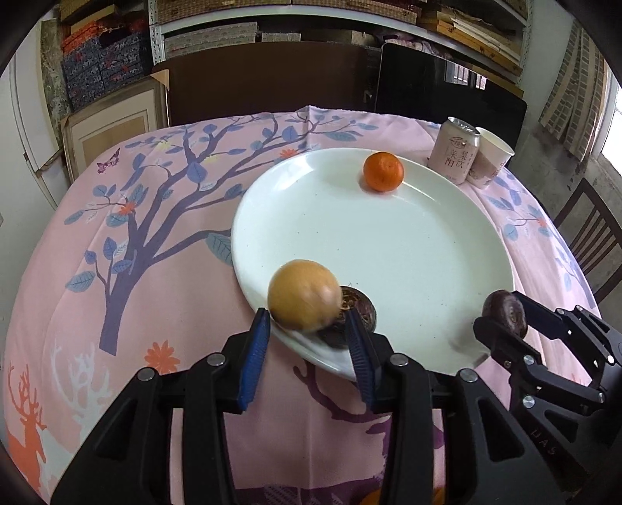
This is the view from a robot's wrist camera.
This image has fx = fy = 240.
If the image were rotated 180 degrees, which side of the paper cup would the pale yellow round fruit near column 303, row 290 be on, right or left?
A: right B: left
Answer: A
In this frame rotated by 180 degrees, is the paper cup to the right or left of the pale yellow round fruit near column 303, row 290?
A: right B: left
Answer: B
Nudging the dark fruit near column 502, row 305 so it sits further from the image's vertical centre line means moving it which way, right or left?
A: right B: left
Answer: A
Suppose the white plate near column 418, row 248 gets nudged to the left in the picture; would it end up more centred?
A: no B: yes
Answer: B
